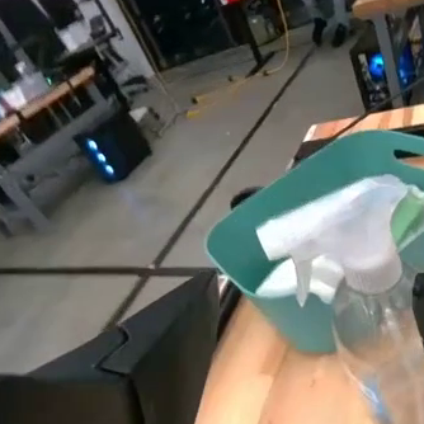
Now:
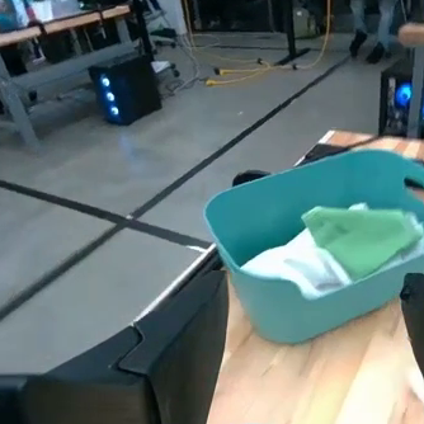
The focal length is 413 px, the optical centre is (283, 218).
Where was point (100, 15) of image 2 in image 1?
[69, 85]
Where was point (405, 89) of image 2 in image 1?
[377, 60]
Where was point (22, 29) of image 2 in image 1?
[1, 121]
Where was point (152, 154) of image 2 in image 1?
[156, 199]
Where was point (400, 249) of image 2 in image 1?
[410, 223]
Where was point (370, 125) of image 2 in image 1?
[355, 105]
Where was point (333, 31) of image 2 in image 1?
[291, 27]
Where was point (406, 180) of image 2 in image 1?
[396, 153]
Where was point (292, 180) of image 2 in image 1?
[286, 187]
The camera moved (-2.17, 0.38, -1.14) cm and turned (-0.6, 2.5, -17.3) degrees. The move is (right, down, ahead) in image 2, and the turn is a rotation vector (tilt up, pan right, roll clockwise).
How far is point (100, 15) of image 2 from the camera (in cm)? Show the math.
In image 1: (69, 85)
Lens distortion: small
Corrected for the turn = (69, 85) rotated by (0.6, -2.5, 17.3) degrees = (97, 15)
Shift in x = 97 - 100 = -3 px, too small to triangulate
Depth by eye: about 311.2 cm
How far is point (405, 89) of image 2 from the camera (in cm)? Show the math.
In image 1: (377, 60)
Lens distortion: small
Corrected for the turn = (377, 60) rotated by (0.6, -2.5, 17.3) degrees = (402, 89)
Shift in x = 402 - 405 = -3 px, too small to triangulate
Depth by eye: about 232.3 cm
